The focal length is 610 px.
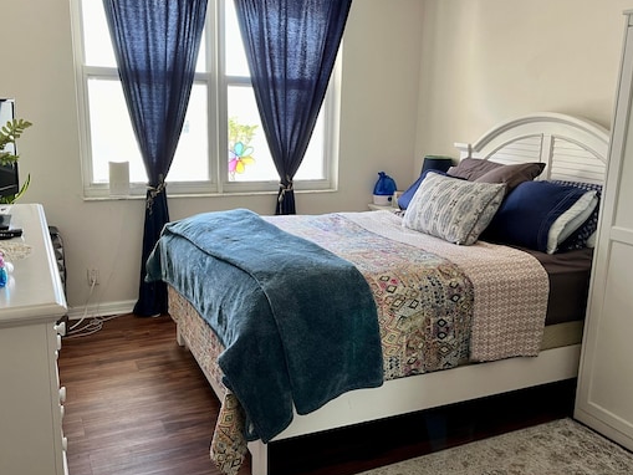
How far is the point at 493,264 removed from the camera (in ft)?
9.19

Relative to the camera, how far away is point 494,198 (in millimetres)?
3249

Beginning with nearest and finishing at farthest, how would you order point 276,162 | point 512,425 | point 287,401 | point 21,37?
1. point 287,401
2. point 512,425
3. point 21,37
4. point 276,162

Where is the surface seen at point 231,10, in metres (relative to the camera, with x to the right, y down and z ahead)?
(-0.60, -1.61, 4.39)

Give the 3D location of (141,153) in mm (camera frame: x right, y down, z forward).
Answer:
(-1192, -570, 4201)

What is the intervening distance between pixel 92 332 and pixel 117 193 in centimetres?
94

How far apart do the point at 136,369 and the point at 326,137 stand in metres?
2.45

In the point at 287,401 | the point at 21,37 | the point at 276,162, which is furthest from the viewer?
the point at 276,162

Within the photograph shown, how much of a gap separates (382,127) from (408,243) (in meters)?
2.06

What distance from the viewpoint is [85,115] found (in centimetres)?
412

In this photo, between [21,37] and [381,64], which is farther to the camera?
[381,64]

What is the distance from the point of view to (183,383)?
3.27 m

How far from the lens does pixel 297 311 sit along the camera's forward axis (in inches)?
90.2

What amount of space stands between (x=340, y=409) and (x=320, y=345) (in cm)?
36

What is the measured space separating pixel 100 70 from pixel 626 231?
3.35m

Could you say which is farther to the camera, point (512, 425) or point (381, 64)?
point (381, 64)

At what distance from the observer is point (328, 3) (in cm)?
455

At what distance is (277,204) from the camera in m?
4.74

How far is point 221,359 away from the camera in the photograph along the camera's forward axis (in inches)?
86.6

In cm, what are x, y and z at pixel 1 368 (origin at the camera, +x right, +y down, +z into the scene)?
(-71, 30, 139)

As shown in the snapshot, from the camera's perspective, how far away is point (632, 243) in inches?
102

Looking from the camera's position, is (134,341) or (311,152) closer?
(134,341)

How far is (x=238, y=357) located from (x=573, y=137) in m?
2.48
